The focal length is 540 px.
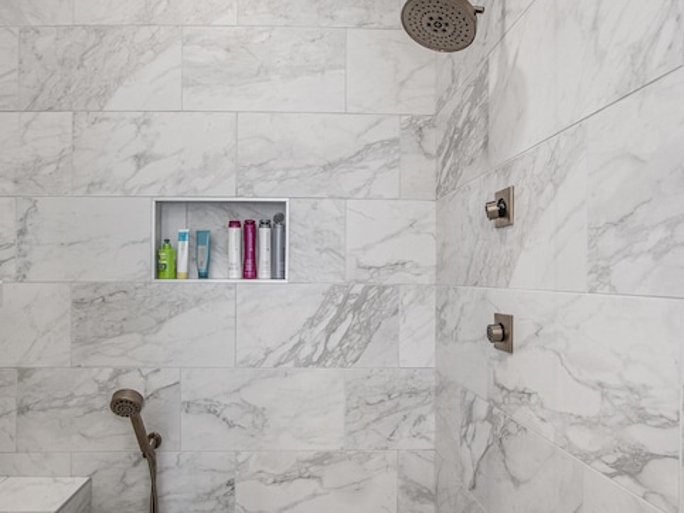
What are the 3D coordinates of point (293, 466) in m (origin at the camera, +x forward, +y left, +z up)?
(1.75, 0.16, -0.68)

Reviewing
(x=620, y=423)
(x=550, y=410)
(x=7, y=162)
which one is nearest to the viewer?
(x=620, y=423)

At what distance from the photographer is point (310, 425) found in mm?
1756

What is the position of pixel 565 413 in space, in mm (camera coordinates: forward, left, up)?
(960, -383, -270)

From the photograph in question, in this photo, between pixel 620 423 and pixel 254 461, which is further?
pixel 254 461

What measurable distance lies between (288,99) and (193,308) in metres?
0.74

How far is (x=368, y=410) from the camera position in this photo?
1.77 meters

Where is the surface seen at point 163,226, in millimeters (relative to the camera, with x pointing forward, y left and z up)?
(1796, 602, 102)

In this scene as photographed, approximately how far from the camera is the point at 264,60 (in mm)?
1769

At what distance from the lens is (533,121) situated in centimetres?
109

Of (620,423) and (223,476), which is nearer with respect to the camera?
(620,423)

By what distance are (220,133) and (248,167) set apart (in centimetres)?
14

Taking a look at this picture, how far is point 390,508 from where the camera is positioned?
1769mm

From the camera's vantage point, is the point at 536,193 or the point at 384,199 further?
the point at 384,199

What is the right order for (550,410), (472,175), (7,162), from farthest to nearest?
(7,162) → (472,175) → (550,410)

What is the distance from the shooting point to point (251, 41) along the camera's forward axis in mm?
1768

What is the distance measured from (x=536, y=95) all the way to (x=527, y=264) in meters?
0.33

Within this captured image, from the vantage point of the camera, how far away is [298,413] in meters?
1.75

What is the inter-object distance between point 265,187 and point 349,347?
1.93 ft

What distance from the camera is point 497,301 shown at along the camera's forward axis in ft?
4.15

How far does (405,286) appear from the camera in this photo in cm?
180

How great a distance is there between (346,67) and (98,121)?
2.71ft

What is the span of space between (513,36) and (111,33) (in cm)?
126
